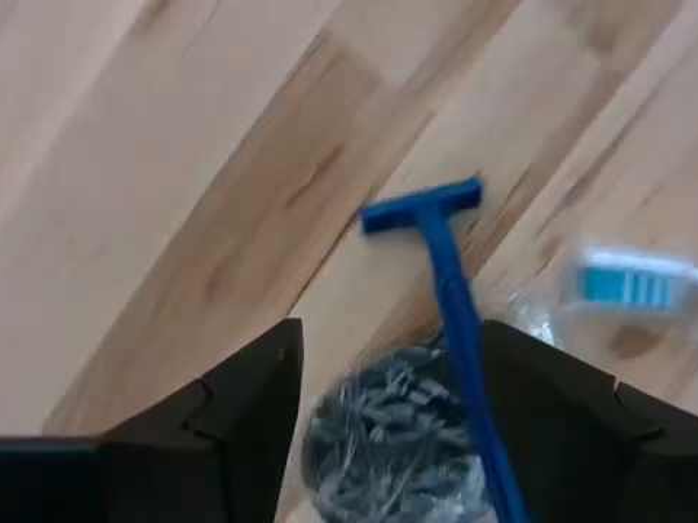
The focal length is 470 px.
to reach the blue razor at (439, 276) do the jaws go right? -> Yes.
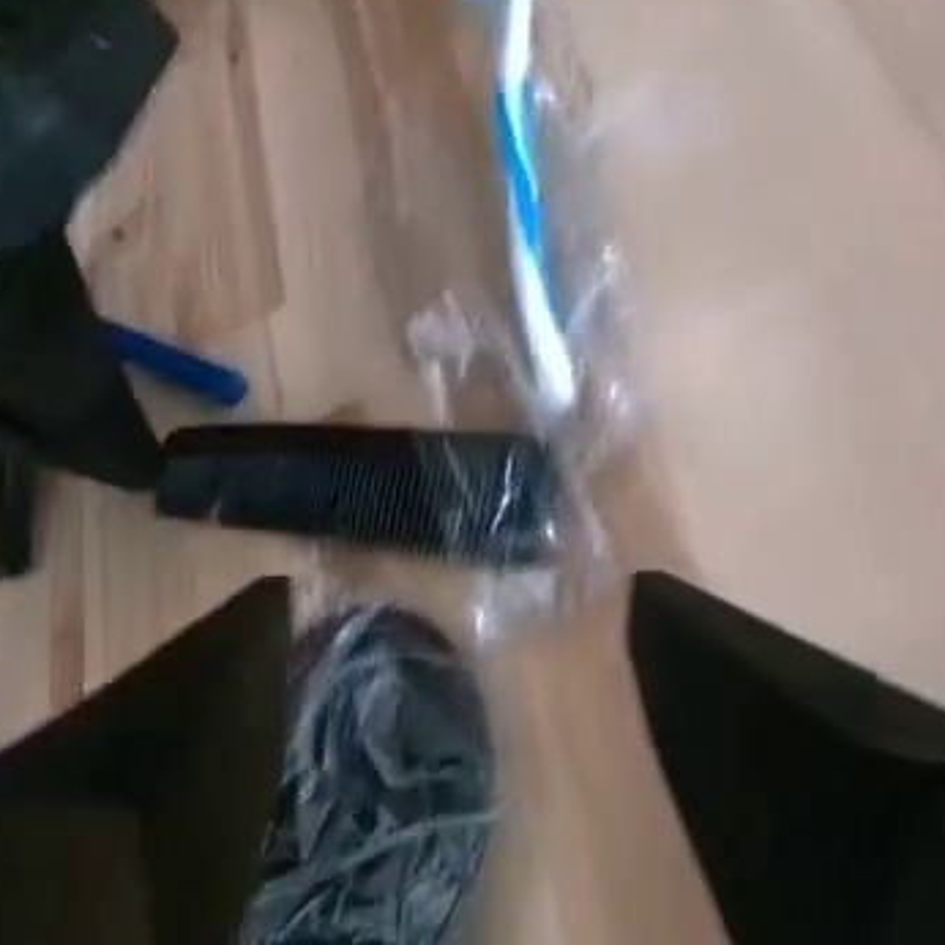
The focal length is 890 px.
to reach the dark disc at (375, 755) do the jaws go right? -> No.
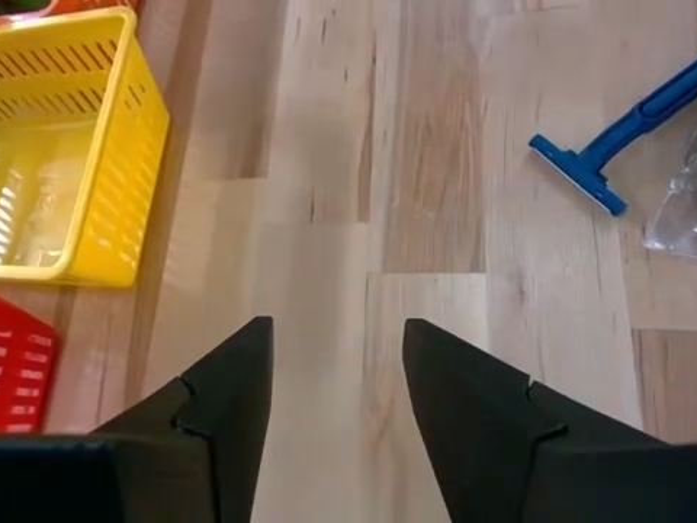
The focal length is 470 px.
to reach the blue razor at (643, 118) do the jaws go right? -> Yes.
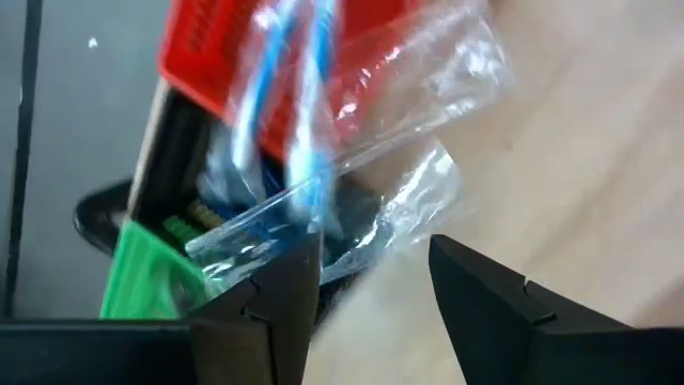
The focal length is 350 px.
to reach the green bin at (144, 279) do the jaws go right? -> No.
